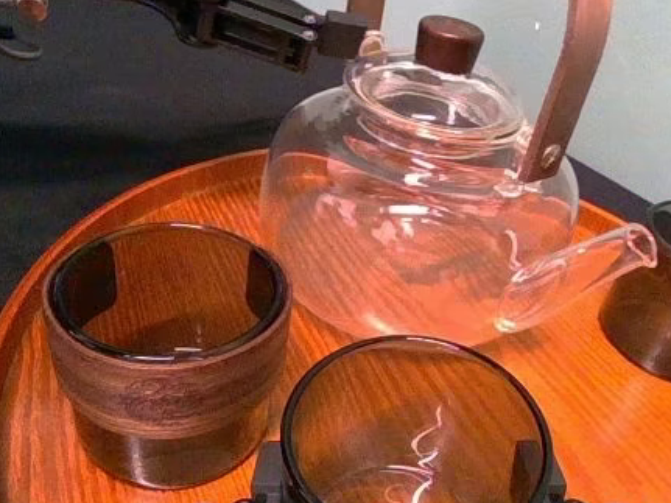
As for pixel (161,226) and pixel (192,175), the farther away is pixel (192,175).
Of pixel (80,44) and pixel (349,237), the shallower in depth is pixel (349,237).
The depth of pixel (575,438) is 23.1 cm.
In this image, the depth of pixel (564,276) is roughly 22.2 cm.
Looking through the camera, pixel (646,10) is about 40.7 cm away.
